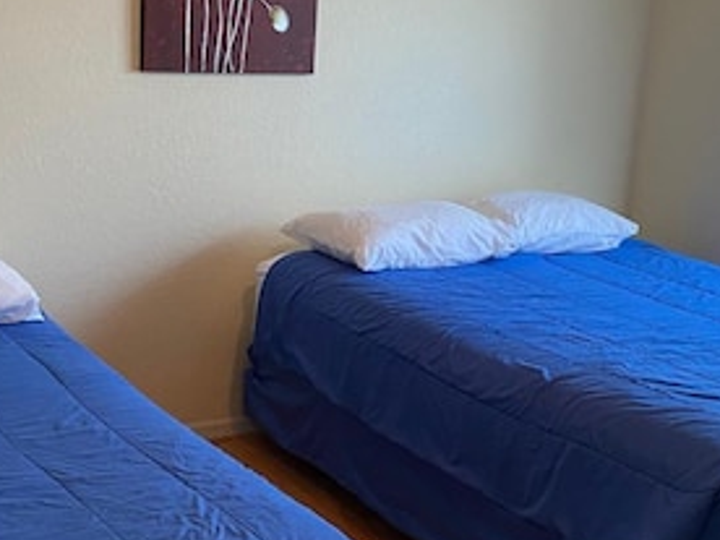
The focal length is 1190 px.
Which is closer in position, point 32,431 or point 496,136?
point 32,431

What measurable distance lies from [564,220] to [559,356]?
1214 mm

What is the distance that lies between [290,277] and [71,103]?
84 centimetres

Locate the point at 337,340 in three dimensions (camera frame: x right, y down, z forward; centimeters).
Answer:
(-6, 20, 339)

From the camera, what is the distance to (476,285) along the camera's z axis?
355 centimetres

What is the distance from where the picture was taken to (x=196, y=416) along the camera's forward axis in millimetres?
3923

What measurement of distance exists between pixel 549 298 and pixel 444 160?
2.99 ft

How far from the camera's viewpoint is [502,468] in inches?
112

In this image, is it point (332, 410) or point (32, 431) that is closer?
point (32, 431)

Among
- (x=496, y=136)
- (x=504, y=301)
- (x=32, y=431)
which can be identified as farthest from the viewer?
(x=496, y=136)

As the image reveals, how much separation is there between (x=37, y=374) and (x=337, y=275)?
109 cm

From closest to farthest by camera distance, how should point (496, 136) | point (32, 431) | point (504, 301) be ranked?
point (32, 431) → point (504, 301) → point (496, 136)

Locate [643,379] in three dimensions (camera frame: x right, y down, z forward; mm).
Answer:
(656, 253, 2781)

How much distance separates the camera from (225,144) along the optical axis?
3755 mm

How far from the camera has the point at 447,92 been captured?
416cm

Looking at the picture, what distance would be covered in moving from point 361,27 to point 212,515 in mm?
2203

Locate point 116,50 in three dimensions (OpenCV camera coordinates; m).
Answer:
(-0.73, -0.65, 3.50)

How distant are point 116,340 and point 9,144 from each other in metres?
0.70

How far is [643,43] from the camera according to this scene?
4.64m

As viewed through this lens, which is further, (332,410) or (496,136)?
(496,136)

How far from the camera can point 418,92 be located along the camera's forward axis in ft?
13.5

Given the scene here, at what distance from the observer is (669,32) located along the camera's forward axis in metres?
4.58

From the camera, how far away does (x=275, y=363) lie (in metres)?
3.74
